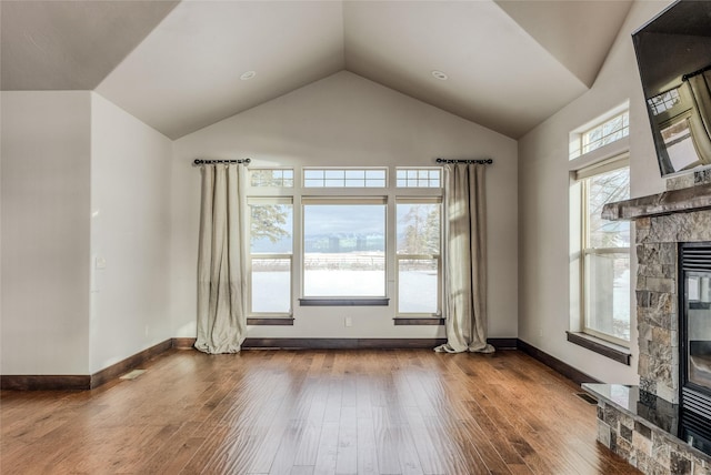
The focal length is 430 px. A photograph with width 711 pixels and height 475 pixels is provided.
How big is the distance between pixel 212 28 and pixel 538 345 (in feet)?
15.0

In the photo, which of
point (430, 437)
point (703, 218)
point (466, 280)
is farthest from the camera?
point (466, 280)

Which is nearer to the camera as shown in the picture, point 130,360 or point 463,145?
point 130,360

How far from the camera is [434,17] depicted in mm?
3609

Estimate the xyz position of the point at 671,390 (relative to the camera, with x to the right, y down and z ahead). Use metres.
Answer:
(1.88, 0.91, 2.56)

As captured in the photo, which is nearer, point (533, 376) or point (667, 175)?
point (667, 175)

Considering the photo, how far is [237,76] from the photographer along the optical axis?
4.54m

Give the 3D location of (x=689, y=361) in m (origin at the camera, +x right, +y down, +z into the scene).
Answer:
(1.93, 0.72, 2.49)

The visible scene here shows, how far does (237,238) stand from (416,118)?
107 inches

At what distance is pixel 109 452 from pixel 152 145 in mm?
3451

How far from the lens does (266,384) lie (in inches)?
157

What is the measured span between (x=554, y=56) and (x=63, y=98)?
14.0ft

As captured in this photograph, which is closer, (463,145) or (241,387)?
(241,387)

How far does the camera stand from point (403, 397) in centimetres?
361

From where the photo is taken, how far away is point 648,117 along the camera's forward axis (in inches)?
116

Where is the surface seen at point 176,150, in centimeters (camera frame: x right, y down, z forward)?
(-230, -112, 552)

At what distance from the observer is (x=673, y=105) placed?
2.50 meters

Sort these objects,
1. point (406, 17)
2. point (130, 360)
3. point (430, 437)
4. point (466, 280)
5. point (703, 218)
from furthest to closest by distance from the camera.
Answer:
point (466, 280), point (130, 360), point (406, 17), point (430, 437), point (703, 218)

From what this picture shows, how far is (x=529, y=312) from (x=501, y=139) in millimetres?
2195

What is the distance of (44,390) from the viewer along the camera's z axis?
379cm

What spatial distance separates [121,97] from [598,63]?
428 centimetres

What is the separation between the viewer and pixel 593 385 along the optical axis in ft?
9.50

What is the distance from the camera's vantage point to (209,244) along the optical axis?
5340 millimetres
